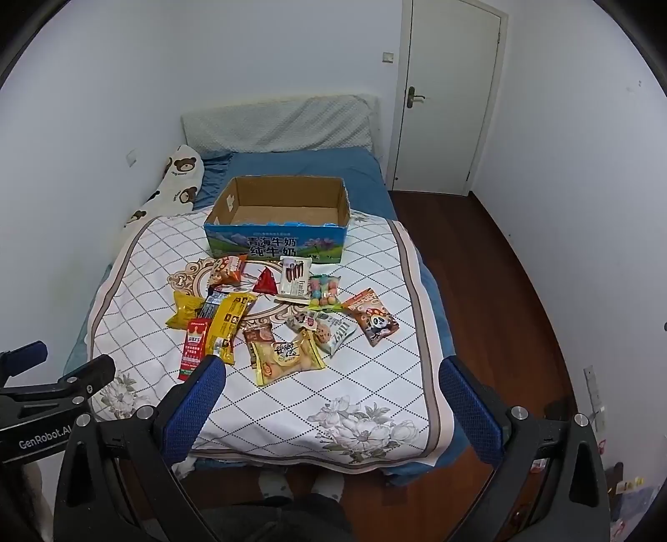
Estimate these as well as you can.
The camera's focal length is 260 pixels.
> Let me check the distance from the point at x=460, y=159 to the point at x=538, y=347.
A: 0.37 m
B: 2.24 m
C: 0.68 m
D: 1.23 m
D
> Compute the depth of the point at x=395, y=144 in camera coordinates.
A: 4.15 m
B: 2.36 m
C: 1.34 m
C
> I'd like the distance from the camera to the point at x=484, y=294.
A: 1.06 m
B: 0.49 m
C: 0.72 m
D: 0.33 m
A
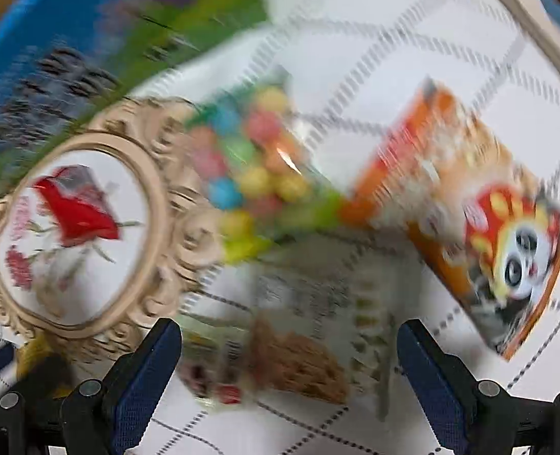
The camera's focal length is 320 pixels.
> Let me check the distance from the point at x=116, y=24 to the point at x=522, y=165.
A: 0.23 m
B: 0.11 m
A
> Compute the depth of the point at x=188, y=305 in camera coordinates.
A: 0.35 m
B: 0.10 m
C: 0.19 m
C
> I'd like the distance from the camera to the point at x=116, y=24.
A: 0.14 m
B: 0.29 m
A
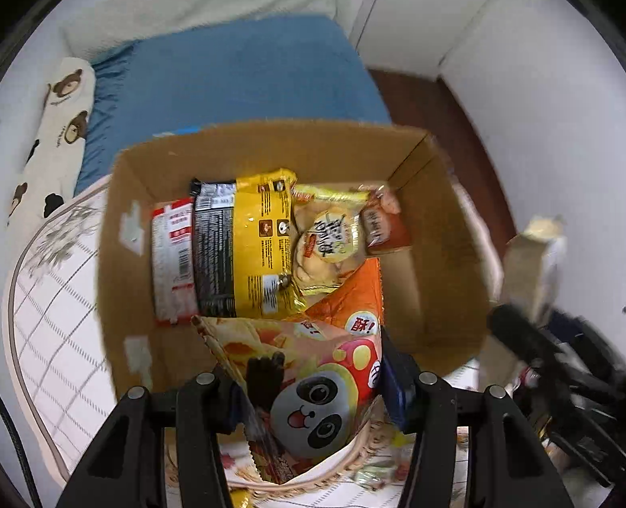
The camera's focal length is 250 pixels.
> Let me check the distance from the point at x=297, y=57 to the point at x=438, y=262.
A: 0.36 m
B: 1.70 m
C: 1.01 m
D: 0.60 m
C
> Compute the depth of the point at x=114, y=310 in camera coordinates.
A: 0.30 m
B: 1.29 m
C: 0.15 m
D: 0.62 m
C
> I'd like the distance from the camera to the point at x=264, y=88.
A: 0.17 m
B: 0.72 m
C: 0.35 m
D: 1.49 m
B
